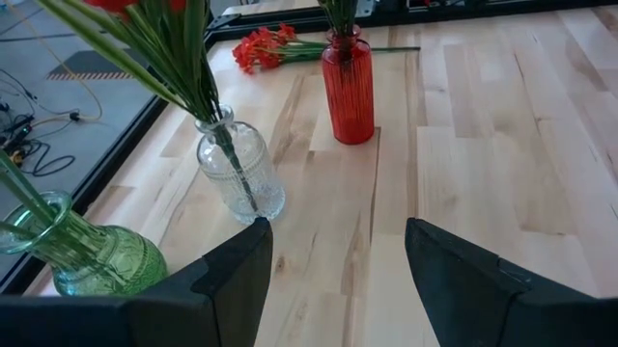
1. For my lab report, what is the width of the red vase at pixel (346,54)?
about 50mm
